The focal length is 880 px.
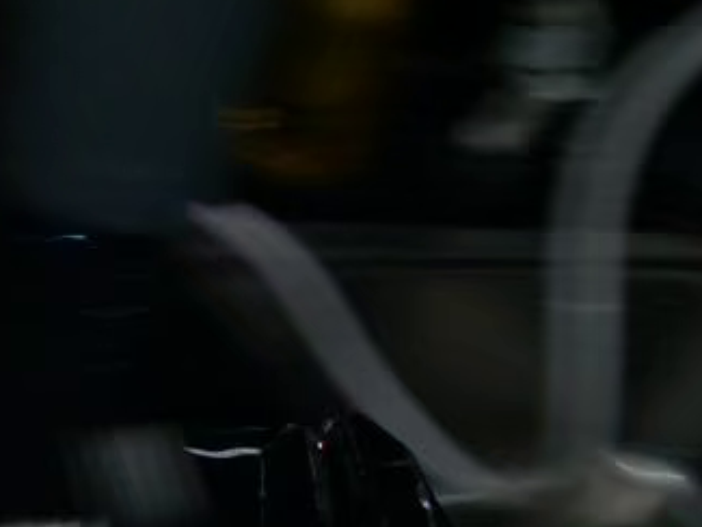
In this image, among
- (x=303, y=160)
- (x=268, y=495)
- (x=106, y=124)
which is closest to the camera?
(x=268, y=495)

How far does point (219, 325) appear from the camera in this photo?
0.352m

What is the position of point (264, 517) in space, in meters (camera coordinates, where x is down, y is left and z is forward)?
(0.024, 0.008, 0.083)

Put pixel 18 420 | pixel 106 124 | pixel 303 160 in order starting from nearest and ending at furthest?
pixel 18 420 → pixel 106 124 → pixel 303 160

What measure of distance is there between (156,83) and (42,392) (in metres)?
0.142

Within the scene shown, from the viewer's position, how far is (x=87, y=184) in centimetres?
37.0

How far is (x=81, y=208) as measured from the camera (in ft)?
1.229

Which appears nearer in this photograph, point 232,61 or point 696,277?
point 232,61

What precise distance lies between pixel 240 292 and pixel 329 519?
35.7 cm

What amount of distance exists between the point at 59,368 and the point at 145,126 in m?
0.122

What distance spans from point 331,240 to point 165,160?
0.419 ft

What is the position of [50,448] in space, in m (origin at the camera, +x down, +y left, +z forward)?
(0.051, 0.083, 0.236)

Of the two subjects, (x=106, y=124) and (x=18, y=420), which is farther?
(x=106, y=124)

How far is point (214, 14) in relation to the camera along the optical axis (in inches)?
13.79

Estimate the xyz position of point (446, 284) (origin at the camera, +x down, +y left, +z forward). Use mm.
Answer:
(12, -55, 530)

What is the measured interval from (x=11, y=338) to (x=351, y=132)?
0.859ft

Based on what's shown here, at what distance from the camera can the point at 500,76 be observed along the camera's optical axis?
58.4cm

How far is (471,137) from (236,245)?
0.205m

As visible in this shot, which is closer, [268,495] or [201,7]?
[268,495]

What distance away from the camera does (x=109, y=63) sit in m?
0.345

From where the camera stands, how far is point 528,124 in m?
0.561

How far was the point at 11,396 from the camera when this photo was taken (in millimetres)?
265

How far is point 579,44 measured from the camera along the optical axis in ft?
1.777
